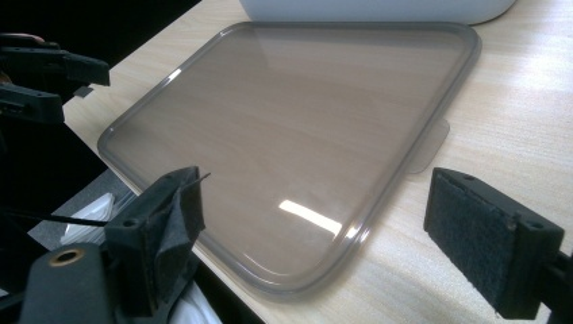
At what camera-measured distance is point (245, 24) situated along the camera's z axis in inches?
15.29

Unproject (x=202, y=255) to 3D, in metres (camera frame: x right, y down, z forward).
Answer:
(-0.052, 0.058, 0.180)

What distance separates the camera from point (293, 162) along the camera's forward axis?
7.99 inches

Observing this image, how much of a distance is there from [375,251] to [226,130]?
16.2 cm

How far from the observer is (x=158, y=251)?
0.068 m

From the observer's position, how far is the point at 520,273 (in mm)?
63

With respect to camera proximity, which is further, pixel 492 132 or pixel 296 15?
pixel 296 15

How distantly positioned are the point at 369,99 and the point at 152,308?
7.57 inches

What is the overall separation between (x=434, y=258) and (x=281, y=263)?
75mm

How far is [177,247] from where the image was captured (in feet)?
0.245

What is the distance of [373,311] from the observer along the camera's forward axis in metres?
0.129

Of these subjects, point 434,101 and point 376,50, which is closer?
point 434,101

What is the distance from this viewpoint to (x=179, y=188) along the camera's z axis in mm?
82

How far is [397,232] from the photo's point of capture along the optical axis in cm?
14.7

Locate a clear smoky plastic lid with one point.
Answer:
[297, 128]

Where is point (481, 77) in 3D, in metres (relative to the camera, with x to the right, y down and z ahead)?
(0.129, -0.055, 0.191)

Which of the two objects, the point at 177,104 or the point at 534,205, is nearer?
the point at 534,205

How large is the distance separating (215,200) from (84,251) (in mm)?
145
